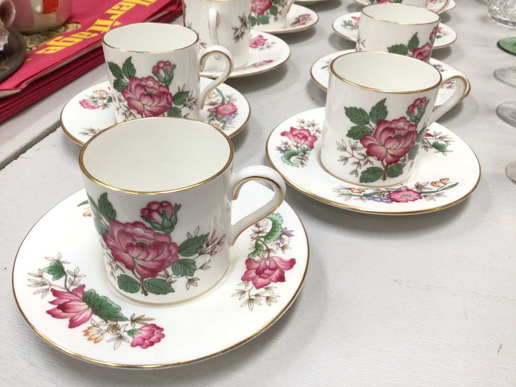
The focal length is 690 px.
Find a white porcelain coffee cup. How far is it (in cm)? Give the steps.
Position in the image: (167, 205)
Edge pixels: (156, 117), (178, 301)
Apparent size = sqrt((178 - 156)^2 + (301 - 117)^2) = 185 px
Actual size ≈ 7.1 cm
Depth = focal length * actual size / apparent size = 690 * 7.1 / 185 = 26.5 cm
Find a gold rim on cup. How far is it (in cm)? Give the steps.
Position in the image: (154, 192)
Edge pixels: (79, 166), (234, 153)
Apparent size = sqrt((234 - 79)^2 + (166 - 153)^2) = 156 px
Actual size ≈ 5.7 cm
Depth = focal length * actual size / apparent size = 690 * 5.7 / 156 = 25.2 cm
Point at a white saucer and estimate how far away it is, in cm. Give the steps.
Position in the image: (167, 324)
Edge pixels: (14, 295), (299, 289)
Apparent size = sqrt((299 - 14)^2 + (295 - 289)^2) = 285 px
Actual size ≈ 10.8 cm
Depth = focal length * actual size / apparent size = 690 * 10.8 / 285 = 26.1 cm
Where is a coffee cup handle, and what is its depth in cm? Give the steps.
Position in the image: (264, 208)
Edge pixels: (232, 244), (268, 167)
Apparent size = sqrt((268 - 232)^2 + (244 - 167)^2) = 85 px
Actual size ≈ 3.3 cm
Depth = focal length * actual size / apparent size = 690 * 3.3 / 85 = 26.8 cm
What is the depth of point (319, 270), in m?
0.296
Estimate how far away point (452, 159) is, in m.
0.351
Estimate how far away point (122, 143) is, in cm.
28.3
